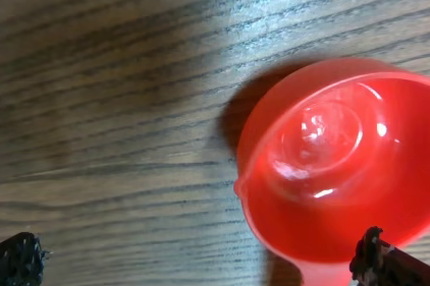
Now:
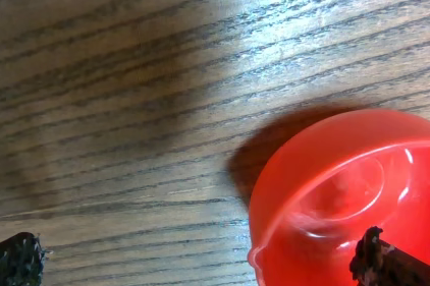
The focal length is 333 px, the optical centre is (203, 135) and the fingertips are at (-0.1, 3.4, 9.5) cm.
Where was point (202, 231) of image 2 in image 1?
[198, 192]
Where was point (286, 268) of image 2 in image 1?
[273, 210]
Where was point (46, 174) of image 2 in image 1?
[57, 137]
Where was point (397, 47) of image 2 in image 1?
[370, 21]
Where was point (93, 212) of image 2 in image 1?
[99, 173]
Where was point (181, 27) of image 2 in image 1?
[179, 3]
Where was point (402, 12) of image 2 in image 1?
out of view
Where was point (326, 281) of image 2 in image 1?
[311, 225]
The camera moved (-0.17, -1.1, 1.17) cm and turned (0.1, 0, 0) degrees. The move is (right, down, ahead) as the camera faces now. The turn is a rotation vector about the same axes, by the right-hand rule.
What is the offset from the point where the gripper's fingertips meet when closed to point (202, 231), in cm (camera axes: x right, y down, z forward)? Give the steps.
In image 1: (198, 192)
Lens distortion: small
Corrected for the turn = (198, 192) rotated by (-0.1, 0, 0) degrees = (198, 193)
Shift in y = 193 − 231 = -38 px
Pixels from centre = 193 − 135 = 58 px
Depth = (focal length × move down − pixels from centre × move ahead) ÷ shift = (333 × (-1.1) − 58 × 1.17) ÷ (-38) = (-366.3 − 67.86) ÷ (-38) = -434.16 ÷ (-38) = 11.4 cm
Right of the camera = (x − centre x) × depth ÷ focal length = (202 − 203) × 11.4 ÷ 333 = 0.0 cm
Down from the camera = (y − centre y) × depth ÷ focal length = (231 − 135) × 11.4 ÷ 333 = 3.3 cm
Offset = (right, down, depth) − fingertips = (0.0, 3.3, 11.4) − (-0.1, 3.4, 9.5) = (0.1, -0.1, 1.9) cm
Is that point where the fingertips would close? no
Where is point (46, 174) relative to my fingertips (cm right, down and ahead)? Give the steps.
In image 1: (57, 137)
Lens distortion: small
Corrected for the turn = (57, 137) rotated by (-0.1, 0, 0) degrees = (57, 138)
Shift in y = 138 − 174 = -36 px
Pixels from centre = 138 − 135 = 3 px
Depth = (focal length × move down − pixels from centre × move ahead) ÷ shift = (333 × (-1.1) − 3 × 1.17) ÷ (-36) = (-366.3 − 3.51) ÷ (-36) = -369.81 ÷ (-36) = 10.3 cm
Right of the camera = (x − centre x) × depth ÷ focal length = (46 − 203) × 10.3 ÷ 333 = -4.9 cm
Down from the camera = (y − centre y) × depth ÷ focal length = (174 − 135) × 10.3 ÷ 333 = 1.2 cm
Offset = (right, down, depth) − fingertips = (-4.9, 1.2, 10.3) − (-0.1, 3.4, 9.5) = (-4.8, -2.2, 0.8) cm
Is that point where the fingertips would close? no
